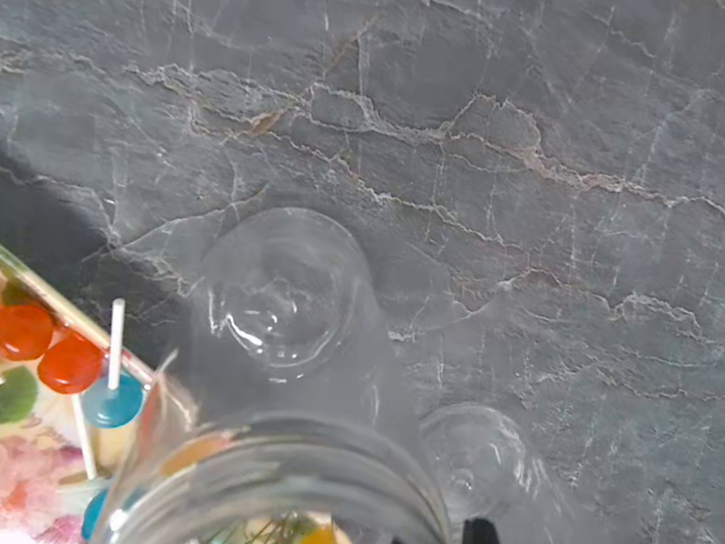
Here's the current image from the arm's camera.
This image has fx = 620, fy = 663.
### Between the spot at 496,151 and the spot at 710,516, what's the distance (cm)?
Around 18.4 cm, point to point.

### the depth at the spot at 496,151 (cm)?
Maybe 20.0 cm.

### Check which of the spot at 710,516 and the spot at 376,170 is farther from the camera.
The spot at 710,516, it's more distant.

### Depth to the spot at 477,75, please. (Unit: cm)
Approximately 19.2 cm.

